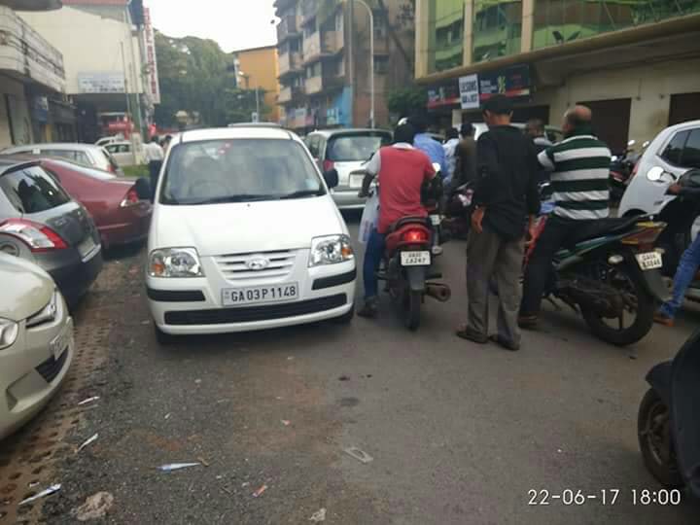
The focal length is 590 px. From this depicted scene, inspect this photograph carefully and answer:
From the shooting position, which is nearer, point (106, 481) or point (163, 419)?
point (106, 481)

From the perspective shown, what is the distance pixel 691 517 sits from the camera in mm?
2711

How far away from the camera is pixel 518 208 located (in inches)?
185

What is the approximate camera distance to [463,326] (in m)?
5.26

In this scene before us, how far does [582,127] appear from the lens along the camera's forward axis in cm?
486

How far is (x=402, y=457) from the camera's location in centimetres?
325

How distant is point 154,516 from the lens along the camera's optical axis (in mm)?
2766

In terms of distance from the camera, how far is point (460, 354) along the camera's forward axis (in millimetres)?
4770

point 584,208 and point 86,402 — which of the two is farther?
point 584,208

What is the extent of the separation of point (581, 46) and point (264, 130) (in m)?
15.3

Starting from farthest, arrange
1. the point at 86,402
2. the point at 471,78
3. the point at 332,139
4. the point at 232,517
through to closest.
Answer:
the point at 471,78
the point at 332,139
the point at 86,402
the point at 232,517

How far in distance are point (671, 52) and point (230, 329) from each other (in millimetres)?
16917

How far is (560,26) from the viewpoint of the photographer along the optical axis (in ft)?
64.5

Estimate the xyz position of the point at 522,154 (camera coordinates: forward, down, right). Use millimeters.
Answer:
(4645, -848, 1351)

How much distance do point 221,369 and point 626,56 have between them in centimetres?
1808

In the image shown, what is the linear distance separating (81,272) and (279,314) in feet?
7.39

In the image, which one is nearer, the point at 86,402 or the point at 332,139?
the point at 86,402

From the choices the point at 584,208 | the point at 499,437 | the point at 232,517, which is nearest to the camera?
the point at 232,517

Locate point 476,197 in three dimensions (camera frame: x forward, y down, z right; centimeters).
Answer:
(473, -51, 101)

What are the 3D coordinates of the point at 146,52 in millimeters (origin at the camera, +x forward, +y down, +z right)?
(44656, -15840, -15328)

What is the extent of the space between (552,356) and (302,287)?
206 centimetres

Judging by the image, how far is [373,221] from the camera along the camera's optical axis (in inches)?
227

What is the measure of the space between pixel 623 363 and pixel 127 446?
3585 millimetres
